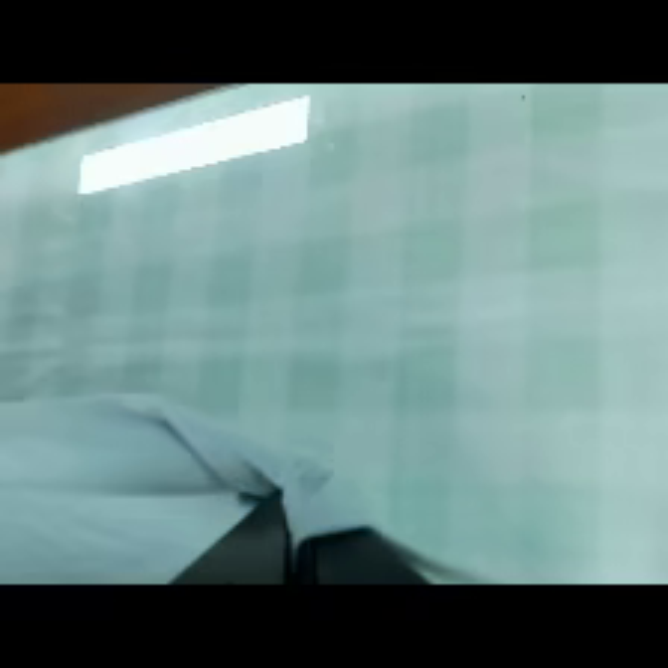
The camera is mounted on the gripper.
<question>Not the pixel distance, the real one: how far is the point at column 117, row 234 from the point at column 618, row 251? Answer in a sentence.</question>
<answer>It's about 38.8 cm.</answer>
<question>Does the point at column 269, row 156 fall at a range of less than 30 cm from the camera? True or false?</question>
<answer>false</answer>
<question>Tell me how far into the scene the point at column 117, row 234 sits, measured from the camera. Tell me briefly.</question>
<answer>Estimated at 58.1 cm.</answer>
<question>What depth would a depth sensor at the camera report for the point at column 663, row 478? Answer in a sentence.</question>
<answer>That's 34.9 cm.</answer>
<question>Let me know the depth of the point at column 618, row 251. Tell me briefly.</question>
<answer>Roughly 38.3 cm.</answer>
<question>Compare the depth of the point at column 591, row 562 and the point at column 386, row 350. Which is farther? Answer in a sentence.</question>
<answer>The point at column 386, row 350 is further.</answer>
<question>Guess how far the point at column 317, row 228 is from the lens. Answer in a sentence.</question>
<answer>The point at column 317, row 228 sits about 48.5 cm away.</answer>
